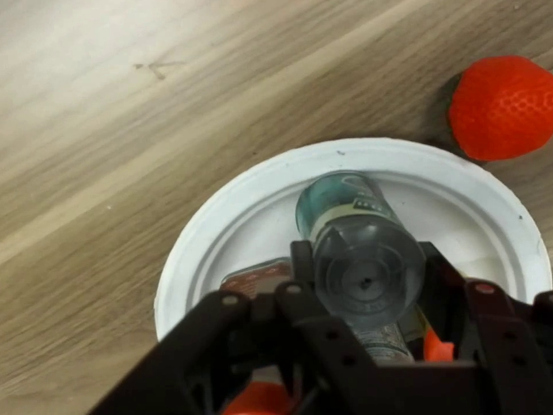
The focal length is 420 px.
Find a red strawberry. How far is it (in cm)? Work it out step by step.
Pixel: (511, 101)
Endpoints: (461, 78), (546, 142)
Span in the image = √((546 - 461)² + (142 - 78)²) = 106 px
True span ≈ 4.4 cm
Distance = focal length · true span / span in the image = 420 · 4.4 / 106 = 17.4 cm
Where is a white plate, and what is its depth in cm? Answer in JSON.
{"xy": [457, 208], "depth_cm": 21.7}
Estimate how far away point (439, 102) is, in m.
0.210
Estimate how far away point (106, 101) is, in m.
0.210
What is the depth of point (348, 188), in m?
0.185
